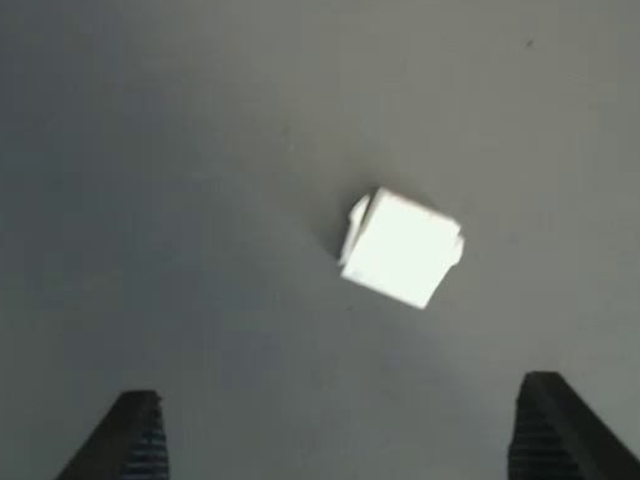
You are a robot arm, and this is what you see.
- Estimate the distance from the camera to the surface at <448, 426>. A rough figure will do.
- 0.22m
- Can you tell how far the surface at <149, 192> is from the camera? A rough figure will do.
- 0.20m
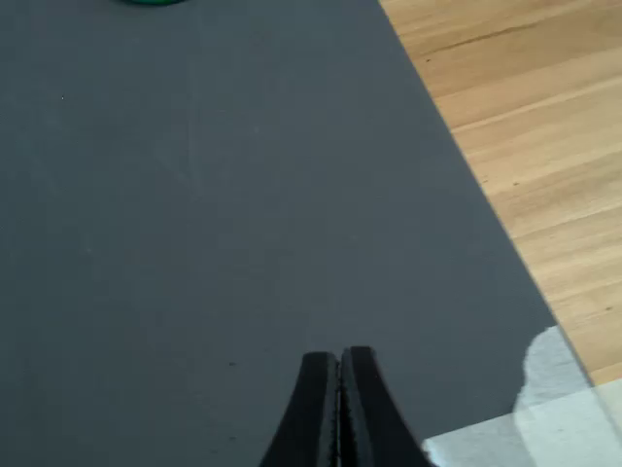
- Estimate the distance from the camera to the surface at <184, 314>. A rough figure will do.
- 0.24m
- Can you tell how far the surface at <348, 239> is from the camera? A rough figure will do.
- 0.25m
